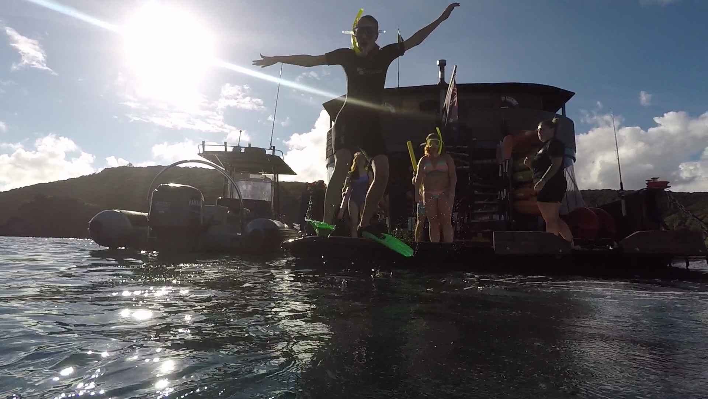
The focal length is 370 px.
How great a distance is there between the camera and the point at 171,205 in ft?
28.3

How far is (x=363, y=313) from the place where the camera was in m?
2.09

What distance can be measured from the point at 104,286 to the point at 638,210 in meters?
8.03

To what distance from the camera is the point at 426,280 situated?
11.9ft

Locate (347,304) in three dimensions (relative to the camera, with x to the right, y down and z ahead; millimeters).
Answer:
(-38, 665, 2336)

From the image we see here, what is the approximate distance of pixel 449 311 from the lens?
2.19 meters

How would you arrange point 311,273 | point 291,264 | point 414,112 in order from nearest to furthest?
point 311,273 < point 291,264 < point 414,112

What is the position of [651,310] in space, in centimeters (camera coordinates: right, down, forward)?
(183, 68, 228)

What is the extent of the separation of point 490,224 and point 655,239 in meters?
5.00

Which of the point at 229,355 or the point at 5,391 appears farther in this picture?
the point at 229,355

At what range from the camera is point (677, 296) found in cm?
284

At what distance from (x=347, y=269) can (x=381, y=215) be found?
8.38m

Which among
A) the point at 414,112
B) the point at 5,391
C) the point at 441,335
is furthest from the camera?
the point at 414,112

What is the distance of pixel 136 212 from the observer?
1050 cm

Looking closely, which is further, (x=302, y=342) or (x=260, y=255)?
(x=260, y=255)

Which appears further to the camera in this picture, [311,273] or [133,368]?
[311,273]

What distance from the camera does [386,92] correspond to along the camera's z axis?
53.7 feet

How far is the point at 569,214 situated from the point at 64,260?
338 inches

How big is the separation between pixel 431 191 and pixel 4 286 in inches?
193

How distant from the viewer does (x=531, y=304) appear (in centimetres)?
241

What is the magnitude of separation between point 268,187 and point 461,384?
14.1m

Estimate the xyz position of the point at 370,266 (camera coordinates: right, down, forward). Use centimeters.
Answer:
(20, 83, 457)

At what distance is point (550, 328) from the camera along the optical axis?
1.82m
